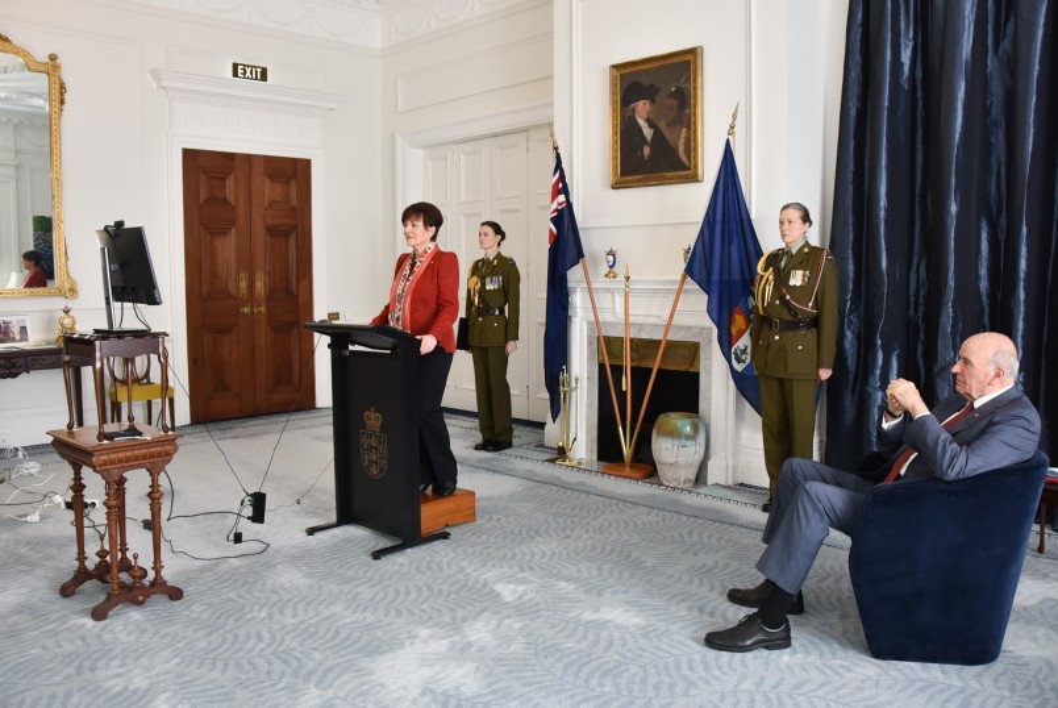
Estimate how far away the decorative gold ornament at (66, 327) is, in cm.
625.4
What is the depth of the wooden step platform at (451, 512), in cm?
425.4
